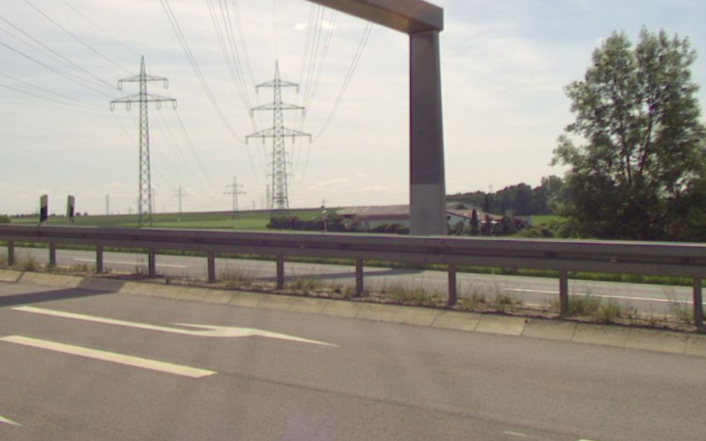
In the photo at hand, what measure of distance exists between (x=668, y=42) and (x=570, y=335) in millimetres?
33142

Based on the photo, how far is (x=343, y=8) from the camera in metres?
20.3

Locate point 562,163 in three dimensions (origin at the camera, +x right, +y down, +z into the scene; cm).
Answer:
(937, -254, 4064)

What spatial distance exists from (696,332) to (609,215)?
3080 cm

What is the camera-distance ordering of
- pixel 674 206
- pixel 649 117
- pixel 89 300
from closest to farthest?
pixel 89 300
pixel 674 206
pixel 649 117

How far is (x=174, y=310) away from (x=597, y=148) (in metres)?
30.7

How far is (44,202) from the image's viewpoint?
578 inches

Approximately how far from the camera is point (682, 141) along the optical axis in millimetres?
38903

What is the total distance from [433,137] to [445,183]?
120cm

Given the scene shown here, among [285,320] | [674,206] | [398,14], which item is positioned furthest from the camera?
[674,206]

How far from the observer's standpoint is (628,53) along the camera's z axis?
38.5 metres

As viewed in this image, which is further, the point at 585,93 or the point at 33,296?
the point at 585,93

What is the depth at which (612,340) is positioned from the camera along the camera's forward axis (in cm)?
838

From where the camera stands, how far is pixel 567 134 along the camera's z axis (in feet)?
127

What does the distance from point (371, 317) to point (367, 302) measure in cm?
43

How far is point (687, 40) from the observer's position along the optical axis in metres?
38.2

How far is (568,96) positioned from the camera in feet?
128

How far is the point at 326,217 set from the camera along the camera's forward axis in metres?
22.7

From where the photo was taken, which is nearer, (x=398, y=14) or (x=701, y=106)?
(x=398, y=14)

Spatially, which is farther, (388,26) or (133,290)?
(388,26)

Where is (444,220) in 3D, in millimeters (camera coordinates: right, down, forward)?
(2280, -19, 22526)

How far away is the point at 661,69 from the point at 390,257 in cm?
3104

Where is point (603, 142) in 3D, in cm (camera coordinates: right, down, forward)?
(1017, -316, 3692)
